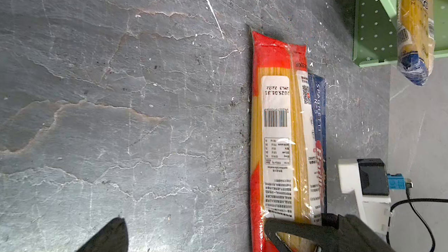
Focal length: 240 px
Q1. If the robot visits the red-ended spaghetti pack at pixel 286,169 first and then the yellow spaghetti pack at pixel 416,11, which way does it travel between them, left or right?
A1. Right.

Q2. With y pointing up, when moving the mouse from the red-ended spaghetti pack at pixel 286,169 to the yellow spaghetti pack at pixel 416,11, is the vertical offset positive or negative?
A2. Positive.

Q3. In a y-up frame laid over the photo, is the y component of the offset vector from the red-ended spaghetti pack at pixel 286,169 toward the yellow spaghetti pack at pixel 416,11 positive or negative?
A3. Positive.

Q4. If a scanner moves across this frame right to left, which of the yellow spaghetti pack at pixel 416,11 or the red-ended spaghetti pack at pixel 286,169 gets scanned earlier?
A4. The yellow spaghetti pack.

